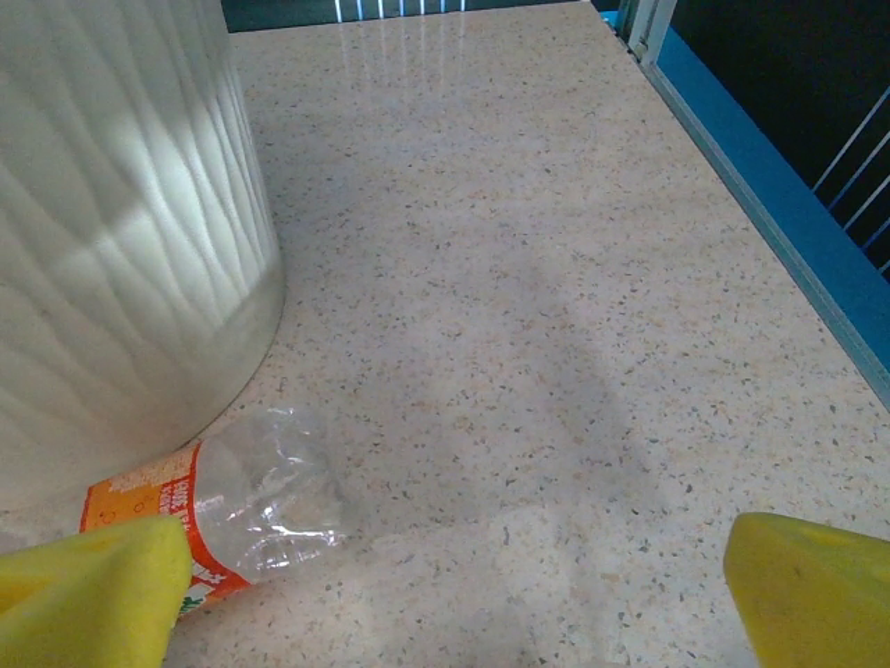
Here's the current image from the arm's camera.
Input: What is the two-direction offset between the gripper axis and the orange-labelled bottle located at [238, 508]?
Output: Left 7.2 cm, then down 6.0 cm.
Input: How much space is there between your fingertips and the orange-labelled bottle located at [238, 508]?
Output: 11.7 cm.
